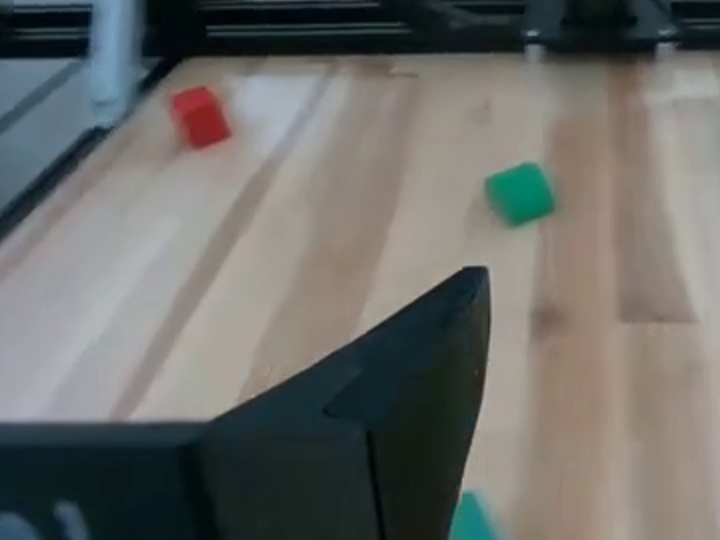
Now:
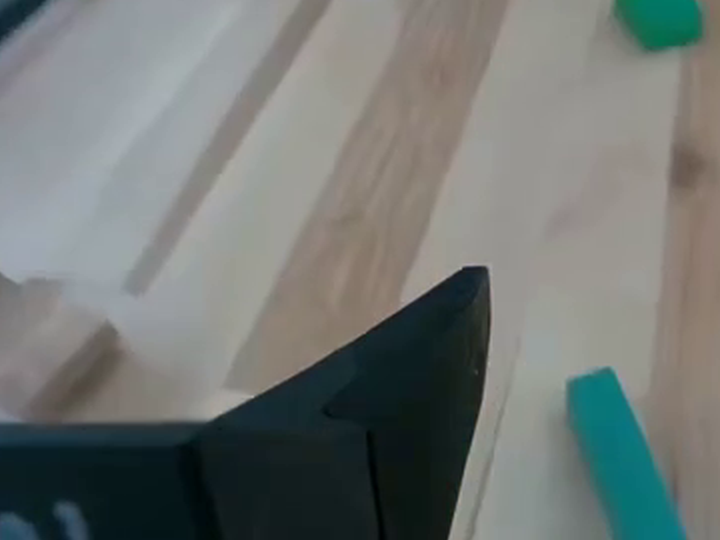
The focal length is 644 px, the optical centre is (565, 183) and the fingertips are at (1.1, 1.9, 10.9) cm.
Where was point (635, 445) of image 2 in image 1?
out of view
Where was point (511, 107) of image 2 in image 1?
[402, 284]
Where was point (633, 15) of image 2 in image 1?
[498, 196]
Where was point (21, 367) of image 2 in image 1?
out of view
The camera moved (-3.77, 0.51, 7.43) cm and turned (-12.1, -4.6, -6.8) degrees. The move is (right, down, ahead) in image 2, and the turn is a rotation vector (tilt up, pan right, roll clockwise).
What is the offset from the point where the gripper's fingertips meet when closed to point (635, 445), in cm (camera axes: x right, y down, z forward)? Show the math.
Match in image 1: out of view, so can't triangulate
Depth by eye ~ 17.1 cm
Right of the camera = (x - centre x) * depth / focal length = (635 - 565) * 17.1 / 644 = 1.9 cm
Down from the camera = (y - centre y) * depth / focal length = (445 - 183) * 17.1 / 644 = 7.0 cm
From the fingertips = (right, down, depth) - fingertips = (1.9, 7.0, 17.1) - (1.1, 1.9, 10.9) = (0.8, 5.1, 6.2) cm
Between the fingers? no
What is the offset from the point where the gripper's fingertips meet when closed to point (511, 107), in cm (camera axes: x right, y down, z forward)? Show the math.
Match in image 1: (402, 284)
Lens distortion: small
Without the rotation = (402, 284) rotated by (12.1, 4.6, 6.8) degrees = (455, 130)
Disparity in x = 455 - 511 = -56 px
Pixels from centre = 455 - 565 = -110 px
Depth = (focal length * move right - pixels from centre * move ahead) / disparity = (644 * (-3.77) - (-110) * 7.43) / (-56) = (-2427.88 - (-817.3)) / (-56) = -1610.58 / (-56) = 28.8 cm
Right of the camera = (x - centre x) * depth / focal length = (511 - 565) * 28.8 / 644 = -2.4 cm
Down from the camera = (y - centre y) * depth / focal length = (107 - 183) * 28.8 / 644 = -3.4 cm
From the fingertips = (right, down, depth) - fingertips = (-2.4, -3.4, 28.8) - (1.1, 1.9, 10.9) = (-3.5, -5.3, 17.9) cm
Between the fingers? no
